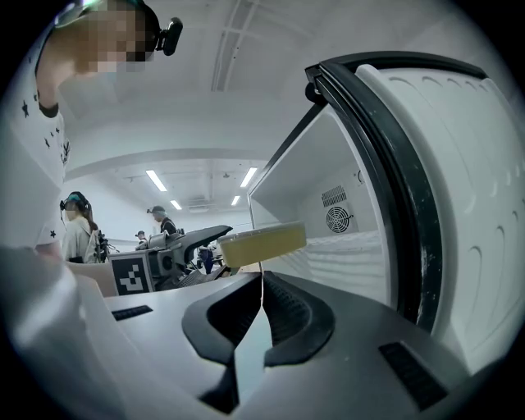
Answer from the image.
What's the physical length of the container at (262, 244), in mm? I'd put the container at (262, 244) at 140 mm.
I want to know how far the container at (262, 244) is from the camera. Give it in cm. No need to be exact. Roughly 18 cm from the viewpoint.
